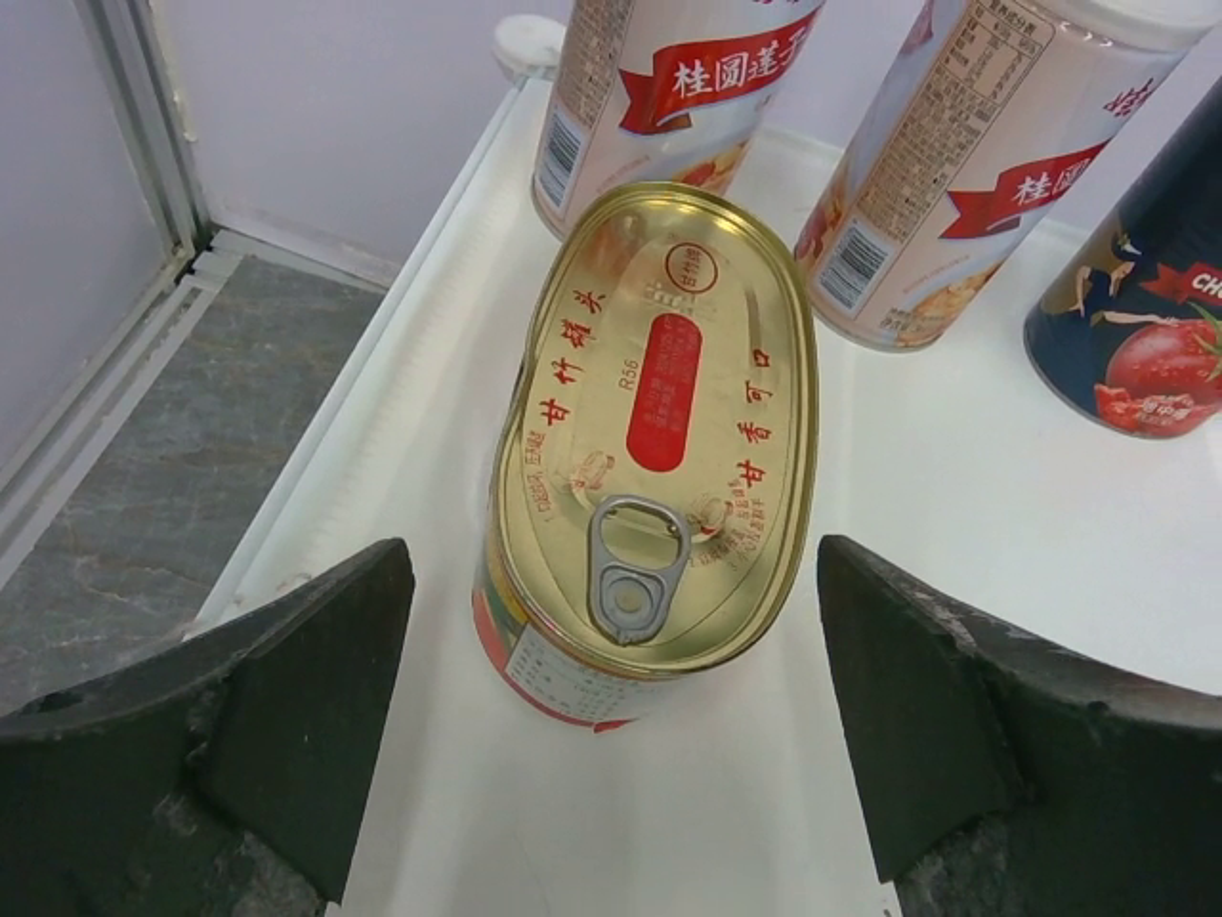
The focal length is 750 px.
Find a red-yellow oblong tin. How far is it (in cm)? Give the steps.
Pixel: (650, 430)
Opposite edges: (504, 432), (811, 488)
Span in the image = √((811 - 504)² + (488 - 432)²) = 312 px
Actual span ≈ 7.0 cm
Distance from the camera = focal length · actual span / span in the image = 750 · 7.0 / 312 = 16.8 cm
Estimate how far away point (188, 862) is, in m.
0.072
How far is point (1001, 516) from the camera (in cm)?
23.2
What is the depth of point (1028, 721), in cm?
7.2
